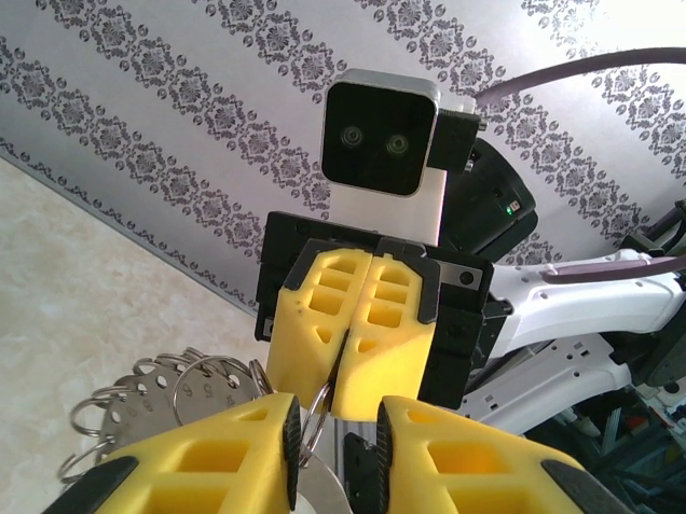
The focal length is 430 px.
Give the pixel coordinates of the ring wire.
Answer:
[312,424]

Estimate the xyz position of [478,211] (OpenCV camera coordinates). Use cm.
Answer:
(7.8, -2.6, 24.5)

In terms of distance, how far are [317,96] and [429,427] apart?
600 mm

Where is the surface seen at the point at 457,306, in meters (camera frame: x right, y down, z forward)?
(0.051, 0.022, 0.190)

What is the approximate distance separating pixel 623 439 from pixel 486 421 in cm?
385.7

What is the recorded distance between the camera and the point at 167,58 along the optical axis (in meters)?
0.59

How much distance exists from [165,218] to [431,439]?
0.69m

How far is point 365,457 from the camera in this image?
1.854ft

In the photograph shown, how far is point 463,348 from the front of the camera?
0.18 meters

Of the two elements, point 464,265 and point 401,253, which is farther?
point 464,265

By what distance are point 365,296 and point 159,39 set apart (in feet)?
1.96

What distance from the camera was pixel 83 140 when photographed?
629mm

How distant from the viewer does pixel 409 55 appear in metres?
0.59

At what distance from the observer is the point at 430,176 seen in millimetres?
178

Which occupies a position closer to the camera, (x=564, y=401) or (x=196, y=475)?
(x=196, y=475)

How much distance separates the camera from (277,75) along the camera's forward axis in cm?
59.9

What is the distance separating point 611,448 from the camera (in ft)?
11.18

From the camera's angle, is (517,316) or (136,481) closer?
(136,481)
